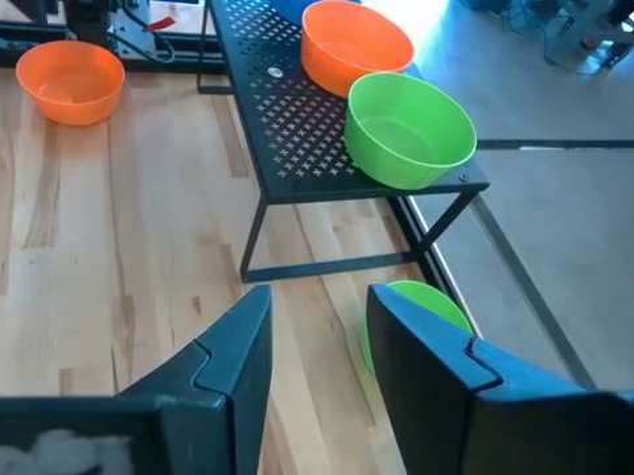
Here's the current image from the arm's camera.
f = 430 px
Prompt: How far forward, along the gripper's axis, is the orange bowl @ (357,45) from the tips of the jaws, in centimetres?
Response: That'd be 41.2 centimetres.

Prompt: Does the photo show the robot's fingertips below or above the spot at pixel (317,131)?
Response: The robot's fingertips appear below the spot at pixel (317,131) in the photo.

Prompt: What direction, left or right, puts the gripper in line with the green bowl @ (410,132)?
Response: Should be right.

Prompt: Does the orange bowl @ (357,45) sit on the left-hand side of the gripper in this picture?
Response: no

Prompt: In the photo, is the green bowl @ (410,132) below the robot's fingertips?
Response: No.

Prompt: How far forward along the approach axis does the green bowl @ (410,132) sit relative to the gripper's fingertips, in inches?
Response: Estimated 13.3 inches.

